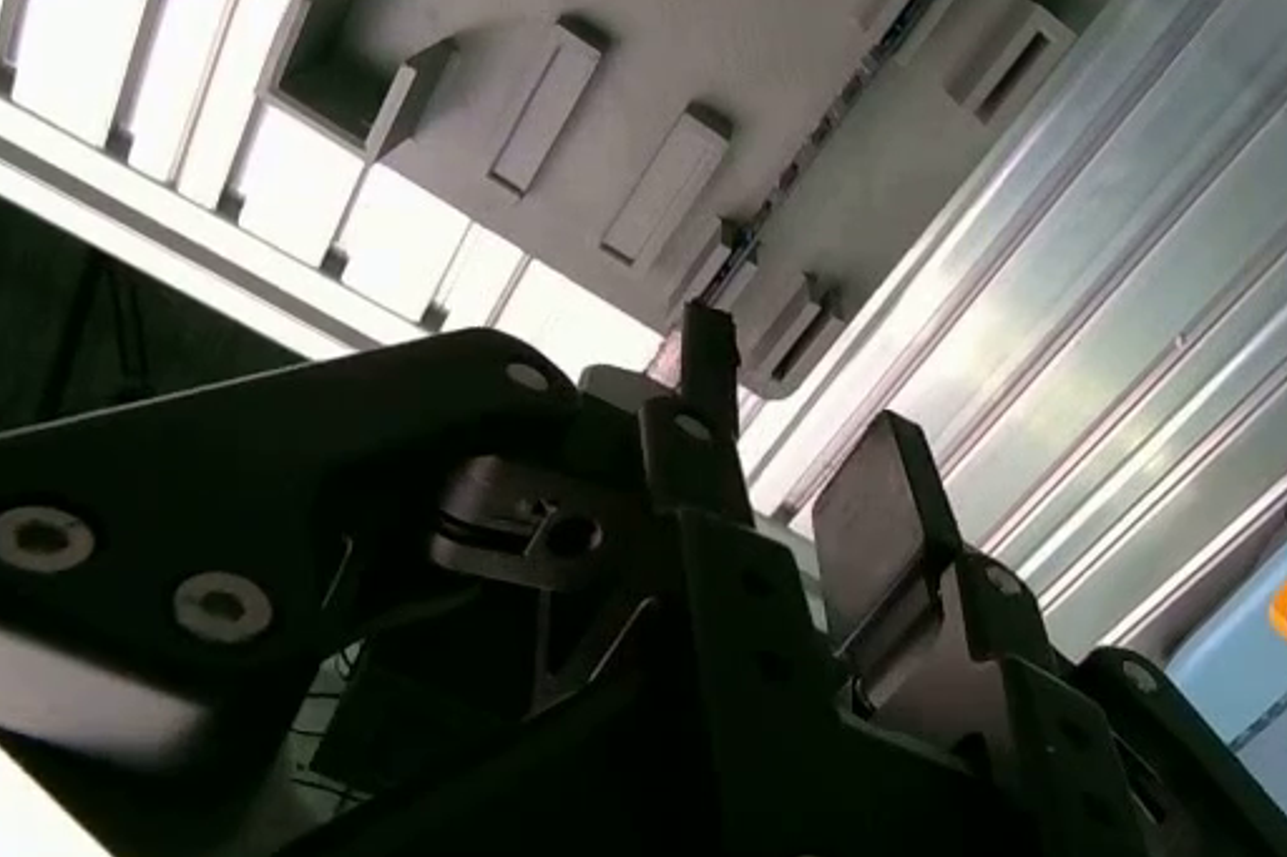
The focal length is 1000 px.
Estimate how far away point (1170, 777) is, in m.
0.110
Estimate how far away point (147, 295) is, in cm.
124.4
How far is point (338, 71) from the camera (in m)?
0.317
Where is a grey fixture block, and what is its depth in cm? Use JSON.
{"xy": [556, 81], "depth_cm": 31.0}
